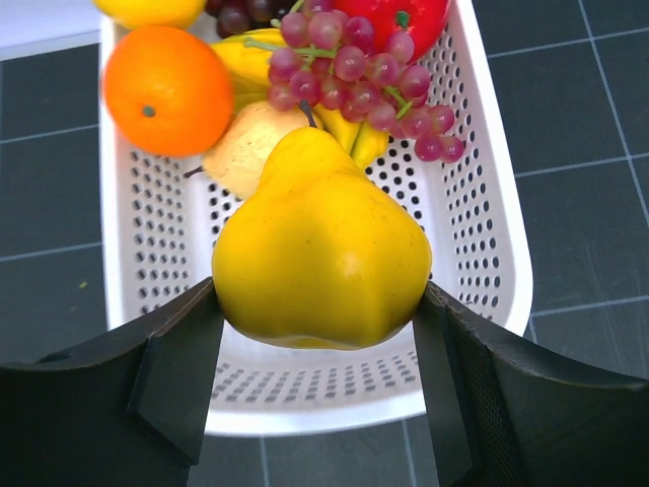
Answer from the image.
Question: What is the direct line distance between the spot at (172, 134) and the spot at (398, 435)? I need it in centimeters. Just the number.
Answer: 25.3

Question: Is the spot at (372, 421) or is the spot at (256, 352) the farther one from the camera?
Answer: spot at (256, 352)

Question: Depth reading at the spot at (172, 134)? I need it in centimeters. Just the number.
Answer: 23.8

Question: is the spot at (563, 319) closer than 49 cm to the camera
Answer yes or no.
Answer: Yes.

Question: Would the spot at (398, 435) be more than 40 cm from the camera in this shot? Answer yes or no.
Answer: No.

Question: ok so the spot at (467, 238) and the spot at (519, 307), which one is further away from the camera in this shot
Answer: spot at (467, 238)

